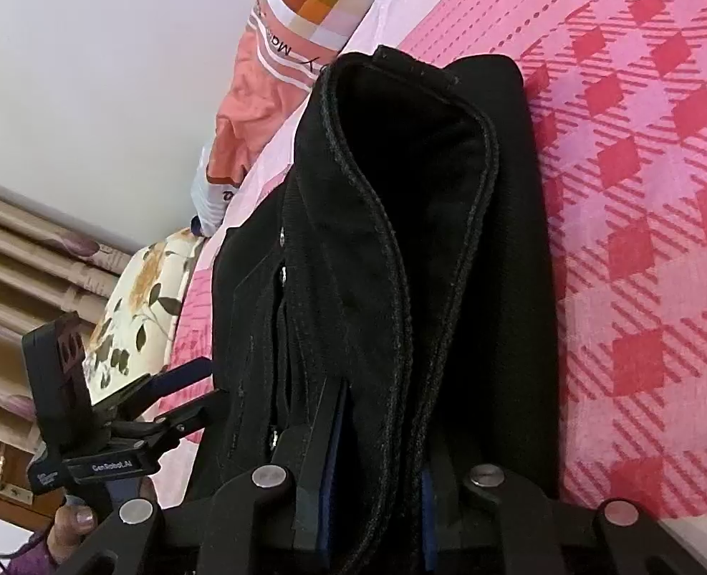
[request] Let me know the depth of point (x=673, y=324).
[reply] 2.9 inches
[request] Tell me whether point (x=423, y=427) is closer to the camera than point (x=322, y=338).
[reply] yes
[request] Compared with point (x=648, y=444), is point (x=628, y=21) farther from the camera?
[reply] yes
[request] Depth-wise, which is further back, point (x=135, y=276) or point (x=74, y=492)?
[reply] point (x=135, y=276)
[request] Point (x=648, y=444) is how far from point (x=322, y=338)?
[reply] 3.4 inches
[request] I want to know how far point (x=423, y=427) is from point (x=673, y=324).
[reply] 2.3 inches
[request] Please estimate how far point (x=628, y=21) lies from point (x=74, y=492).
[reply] 13.1 inches
